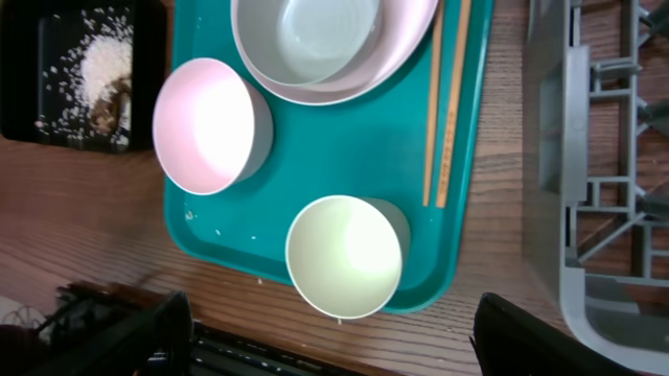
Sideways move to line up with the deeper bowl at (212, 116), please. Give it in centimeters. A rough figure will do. left by 12
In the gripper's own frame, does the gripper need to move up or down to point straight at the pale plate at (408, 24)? up
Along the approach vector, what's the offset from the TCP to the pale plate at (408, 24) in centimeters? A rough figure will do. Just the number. 21
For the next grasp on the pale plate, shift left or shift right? right
